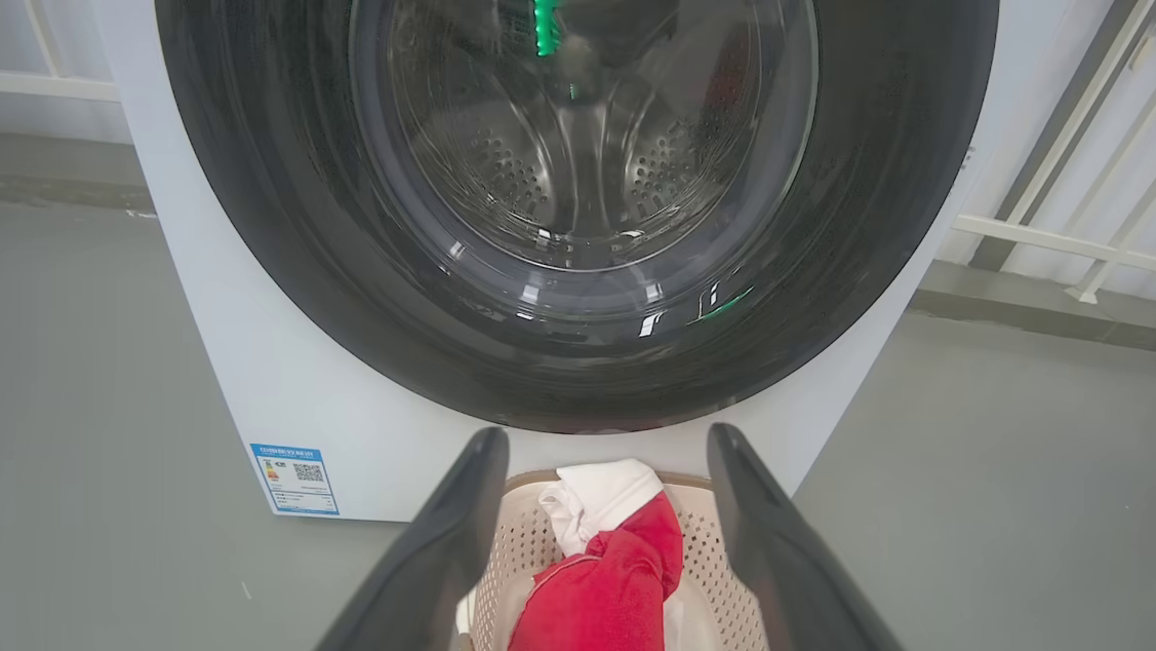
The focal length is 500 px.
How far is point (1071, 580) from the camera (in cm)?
67.5
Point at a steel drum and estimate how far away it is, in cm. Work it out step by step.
Position in the image: (585, 155)
Opposite edges: (406, 136), (751, 136)
Span in pixels = 751 - 406 = 345 px
Real span ≈ 25.3 cm
Depth = focal length * real span / span in pixels = 500 * 25.3 / 345 = 36.7 cm
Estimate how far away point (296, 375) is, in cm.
44.6
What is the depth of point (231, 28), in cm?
27.1
